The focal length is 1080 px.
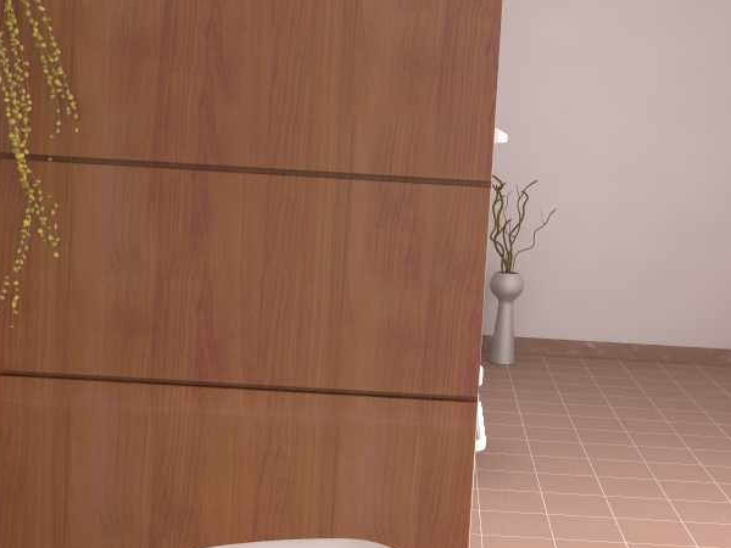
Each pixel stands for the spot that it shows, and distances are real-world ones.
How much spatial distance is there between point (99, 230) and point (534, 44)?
4.92 m

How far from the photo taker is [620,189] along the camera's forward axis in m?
6.56

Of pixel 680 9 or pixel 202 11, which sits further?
pixel 680 9

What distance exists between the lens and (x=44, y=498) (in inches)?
81.9

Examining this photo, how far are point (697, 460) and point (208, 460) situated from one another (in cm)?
300

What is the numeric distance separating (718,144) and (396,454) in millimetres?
5067

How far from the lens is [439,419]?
200 cm

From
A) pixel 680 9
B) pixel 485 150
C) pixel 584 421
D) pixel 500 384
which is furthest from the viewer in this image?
pixel 680 9

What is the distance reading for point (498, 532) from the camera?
3.56 m

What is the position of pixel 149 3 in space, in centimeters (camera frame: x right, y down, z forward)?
(-38, -48, 195)

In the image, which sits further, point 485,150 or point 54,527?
point 54,527

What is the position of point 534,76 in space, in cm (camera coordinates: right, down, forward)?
(103, -121, 652)

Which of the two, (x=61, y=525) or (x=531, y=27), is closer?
(x=61, y=525)

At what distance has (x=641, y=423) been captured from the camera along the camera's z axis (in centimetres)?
508

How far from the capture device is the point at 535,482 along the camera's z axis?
411 centimetres

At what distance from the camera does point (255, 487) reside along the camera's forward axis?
205cm

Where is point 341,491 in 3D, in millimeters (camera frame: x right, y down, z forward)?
(-43, 407, 2035)

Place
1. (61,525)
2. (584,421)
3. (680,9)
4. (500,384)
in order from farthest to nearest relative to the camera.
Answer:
1. (680,9)
2. (500,384)
3. (584,421)
4. (61,525)

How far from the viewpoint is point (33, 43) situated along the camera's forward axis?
6.49ft

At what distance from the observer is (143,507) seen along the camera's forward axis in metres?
2.07

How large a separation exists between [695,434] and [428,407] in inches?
129

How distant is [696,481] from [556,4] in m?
3.35

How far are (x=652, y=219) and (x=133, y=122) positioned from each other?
5.09m
